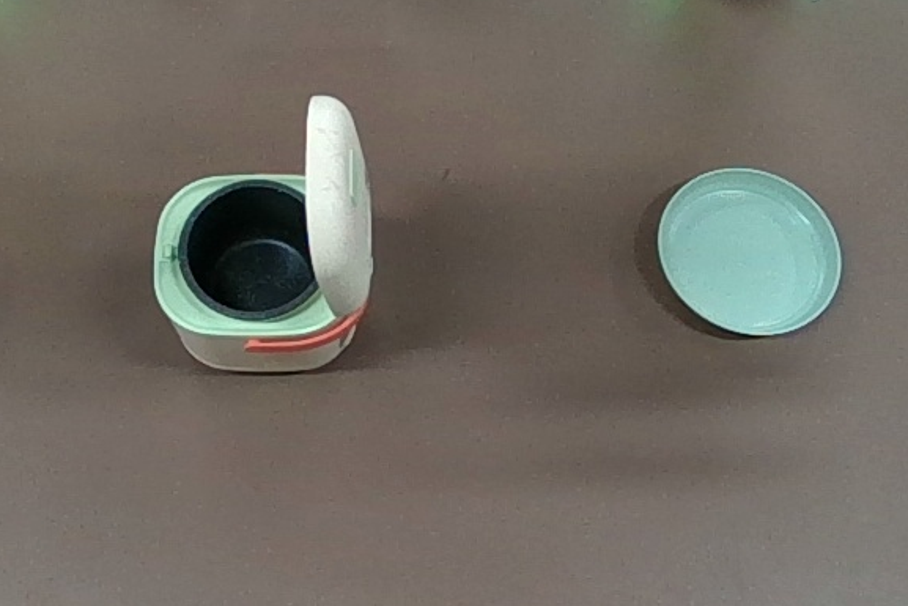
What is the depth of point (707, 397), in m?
1.10
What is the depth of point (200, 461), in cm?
108.5
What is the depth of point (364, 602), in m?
1.03
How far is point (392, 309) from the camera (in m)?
1.14
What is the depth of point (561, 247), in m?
1.16
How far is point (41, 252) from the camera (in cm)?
117.3
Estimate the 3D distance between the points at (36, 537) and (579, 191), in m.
0.70
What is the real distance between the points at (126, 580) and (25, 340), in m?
0.29
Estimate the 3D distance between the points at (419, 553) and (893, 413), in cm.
52.1
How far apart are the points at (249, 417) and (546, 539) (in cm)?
33.0
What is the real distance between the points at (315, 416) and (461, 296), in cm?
20.9
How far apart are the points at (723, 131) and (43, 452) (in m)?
0.85
